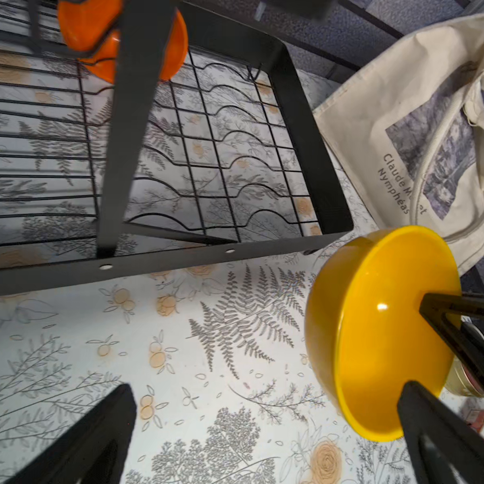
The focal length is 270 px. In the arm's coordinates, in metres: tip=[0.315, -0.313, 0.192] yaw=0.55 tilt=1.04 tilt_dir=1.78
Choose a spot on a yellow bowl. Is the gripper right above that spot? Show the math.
Yellow bowl: pixel (376, 327)
Spot straight below the gripper: (162, 392)
Error right in the image ≈ 0.110 m
Error up in the image ≈ 0.038 m
Image right, in the arm's axes = (cos(yaw), sin(yaw)) = (cos(0.55), sin(0.55)) = (0.853, 0.523)
Image up, in the arm's axes = (-sin(yaw), cos(yaw)) = (-0.523, 0.853)
Move = error right × image right + error up × image up = 0.110 × (0.853, 0.523) + 0.038 × (-0.523, 0.853) = (0.074, 0.090) m
Target = tip + move = (0.315, -0.313) + (0.074, 0.090) = (0.389, -0.223) m
Length of the move = √(0.074² + 0.090²) = 0.117 m
Lined up (within 0.02 m)? 0.117 ≥ 0.02, so no
